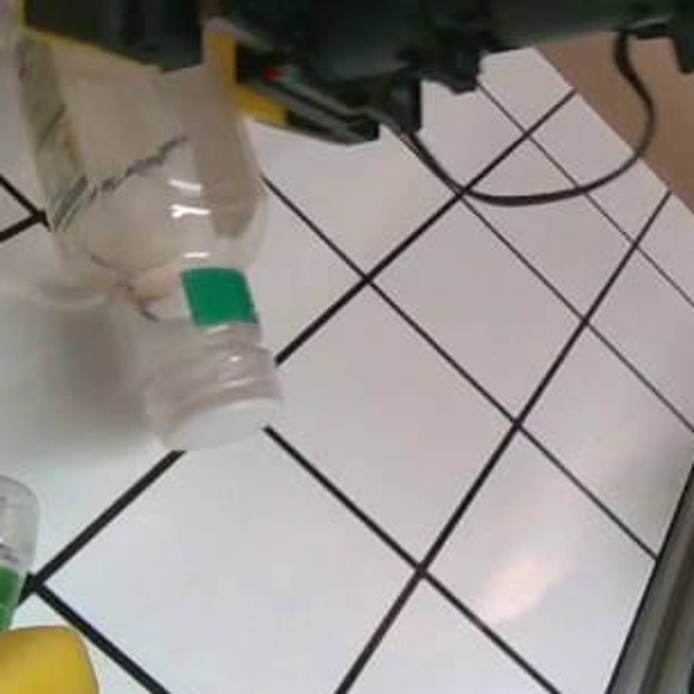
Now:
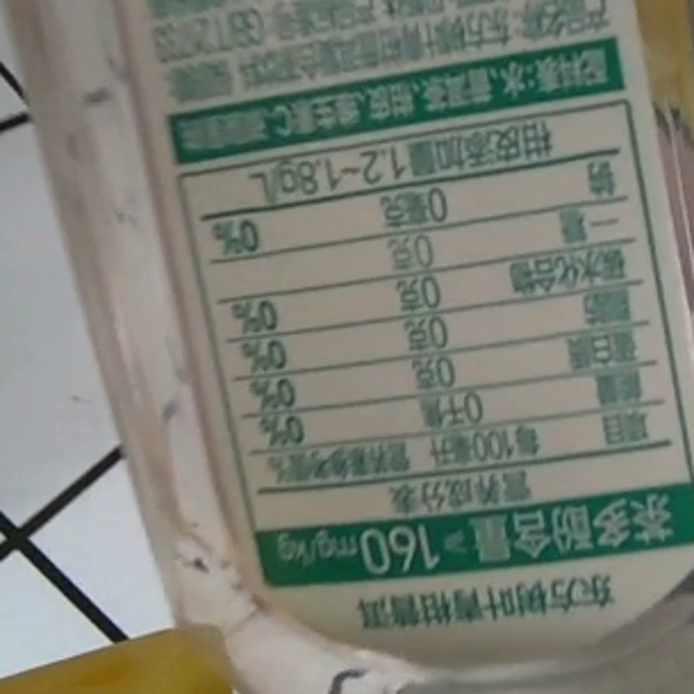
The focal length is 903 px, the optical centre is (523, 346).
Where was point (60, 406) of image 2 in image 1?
hidden
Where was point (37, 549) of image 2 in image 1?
hidden
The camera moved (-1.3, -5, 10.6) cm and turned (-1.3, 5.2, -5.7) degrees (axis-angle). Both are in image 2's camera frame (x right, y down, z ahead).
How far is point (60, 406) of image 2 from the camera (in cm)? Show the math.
Match in image 1: hidden, so can't triangulate
Estimated depth ≈ 25.5 cm
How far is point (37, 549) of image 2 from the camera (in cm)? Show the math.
Match in image 1: hidden, so can't triangulate
Estimated depth ≈ 23.4 cm
